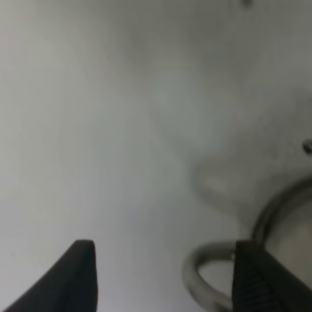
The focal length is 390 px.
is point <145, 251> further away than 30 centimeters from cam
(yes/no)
no
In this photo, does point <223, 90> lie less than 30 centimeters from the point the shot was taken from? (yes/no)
yes
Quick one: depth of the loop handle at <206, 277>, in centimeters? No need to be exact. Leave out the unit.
23
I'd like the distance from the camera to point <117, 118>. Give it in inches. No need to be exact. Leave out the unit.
9
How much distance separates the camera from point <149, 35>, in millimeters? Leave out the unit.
202
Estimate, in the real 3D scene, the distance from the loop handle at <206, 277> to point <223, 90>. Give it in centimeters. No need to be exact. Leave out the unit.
11
